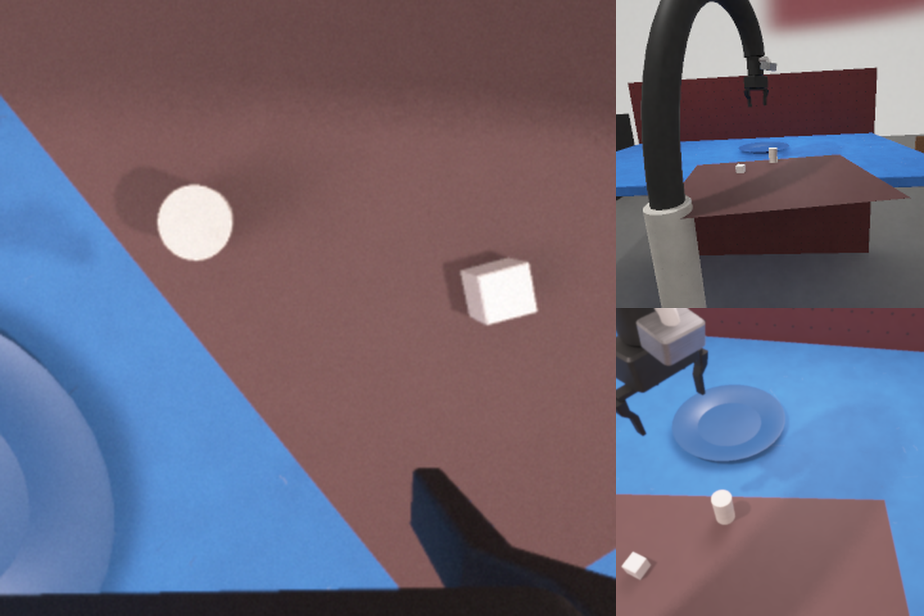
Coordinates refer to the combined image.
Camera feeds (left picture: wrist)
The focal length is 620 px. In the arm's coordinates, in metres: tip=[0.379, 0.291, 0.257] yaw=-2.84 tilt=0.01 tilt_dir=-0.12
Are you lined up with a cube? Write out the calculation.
Cube: at (499, 290)
Spot straight below the gripper: (218, 314)
Error right in the image ~ 0.123 m
Error up in the image ~ 0.013 m
Image right, in the arm's axes = (cos(yaw), sin(yaw)) = (cos(-2.84), sin(-2.84)) = (-0.955, -0.297)
Image up, in the arm's axes = (-sin(yaw), cos(yaw)) = (0.297, -0.955)
Move = error right * image right + error up * image up = 0.123 * (-0.955, -0.297) + 0.013 * (0.297, -0.955) = (-0.114, -0.049) m
Target = tip + move = (0.379, 0.291) + (-0.114, -0.049) = (0.265, 0.242) m
Length of the move = sqrt((-0.114)**2 + (-0.049)**2) = 0.124 m
Lined up (within 0.02 m)? 0.124 >= 0.02, so no
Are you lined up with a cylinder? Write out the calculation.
Cylinder: at (195, 223)
Spot straight below the gripper: (218, 314)
Error right in the image ~ -0.007 m
Error up in the image ~ 0.044 m
Image right, in the arm's axes = (cos(yaw), sin(yaw)) = (cos(-2.84), sin(-2.84)) = (-0.955, -0.297)
Image up, in the arm's axes = (-sin(yaw), cos(yaw)) = (0.297, -0.955)
Move = error right * image right + error up * image up = -0.007 * (-0.955, -0.297) + 0.044 * (0.297, -0.955) = (0.020, -0.040) m
Target = tip + move = (0.379, 0.291) + (0.020, -0.040) = (0.399, 0.251) m
Length of the move = sqrt(0.020**2 + (-0.040)**2) = 0.045 m
Lined up (within 0.02 m)? 0.045 >= 0.02, so no
